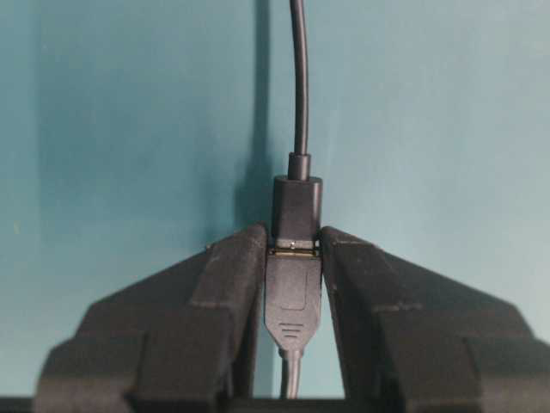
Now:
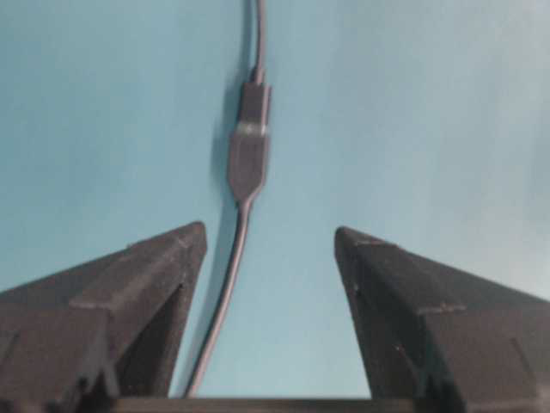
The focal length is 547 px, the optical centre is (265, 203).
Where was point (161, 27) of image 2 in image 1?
[221, 98]
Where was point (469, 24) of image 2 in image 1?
out of view
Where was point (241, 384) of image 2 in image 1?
out of view
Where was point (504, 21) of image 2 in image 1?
out of view
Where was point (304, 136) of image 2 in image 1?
[424, 233]
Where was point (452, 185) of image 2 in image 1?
out of view
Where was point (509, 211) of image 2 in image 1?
out of view
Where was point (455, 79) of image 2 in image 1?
out of view
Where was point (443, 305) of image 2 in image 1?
on the gripper
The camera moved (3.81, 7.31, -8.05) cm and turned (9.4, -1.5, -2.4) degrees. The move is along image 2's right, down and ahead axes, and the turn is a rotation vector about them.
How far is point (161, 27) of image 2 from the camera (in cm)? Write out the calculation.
Same point in image 1: (221, 98)
Lens distortion: small
Without the rotation = (221, 98) rotated by (-9.4, 1.5, 2.4) degrees = (239, 188)
Shift in y = 188 − 27 = 161 px
Pixels from centre = 188 − 203 = -15 px
Depth = (focal length × move down − pixels from centre × move ahead) / shift = (547 × 7.31 − (-15) × (-8.05)) / 161 = (3998.57 − 120.75) / 161 = 3877.82 / 161 = 24.1 cm
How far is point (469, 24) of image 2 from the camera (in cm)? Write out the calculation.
Same point in image 1: out of view, so can't triangulate
Depth by eye ≈ 25.9 cm
